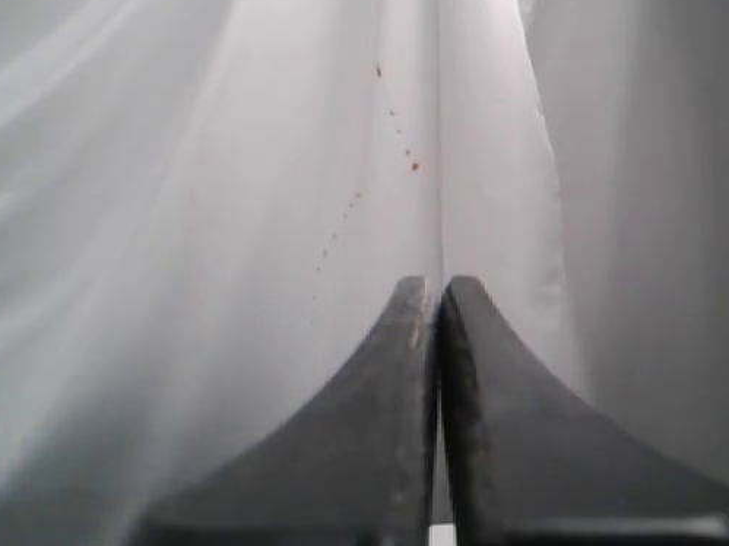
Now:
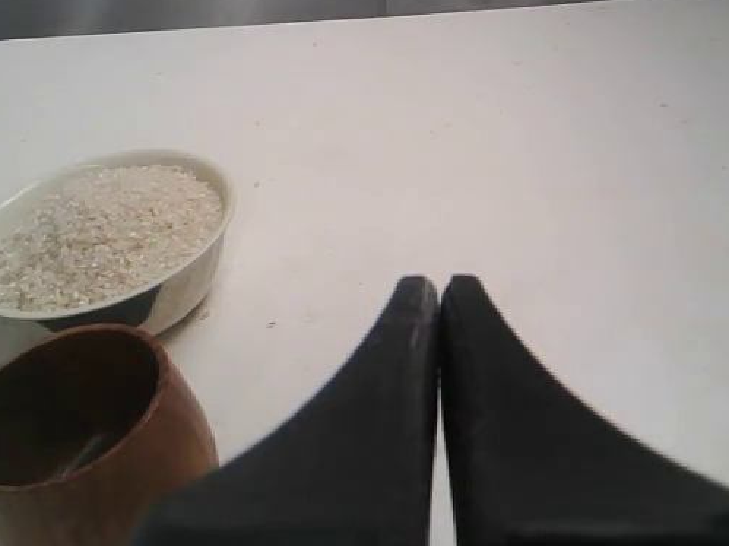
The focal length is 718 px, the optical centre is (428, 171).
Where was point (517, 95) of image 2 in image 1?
out of view
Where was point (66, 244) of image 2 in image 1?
out of view
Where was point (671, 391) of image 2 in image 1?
out of view
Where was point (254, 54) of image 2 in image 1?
out of view
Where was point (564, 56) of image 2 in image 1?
out of view
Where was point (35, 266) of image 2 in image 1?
out of view
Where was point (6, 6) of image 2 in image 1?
[87, 488]
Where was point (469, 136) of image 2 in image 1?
out of view
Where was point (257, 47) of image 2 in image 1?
out of view
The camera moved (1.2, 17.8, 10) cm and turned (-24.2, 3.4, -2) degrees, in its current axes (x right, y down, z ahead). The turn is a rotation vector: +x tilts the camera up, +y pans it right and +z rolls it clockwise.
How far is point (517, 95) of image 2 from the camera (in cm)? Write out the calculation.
In image 1: out of view, so can't triangulate
Estimated depth ~ 53.4 cm
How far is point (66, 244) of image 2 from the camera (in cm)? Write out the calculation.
In image 1: out of view, so can't triangulate
Estimated depth ~ 34.2 cm
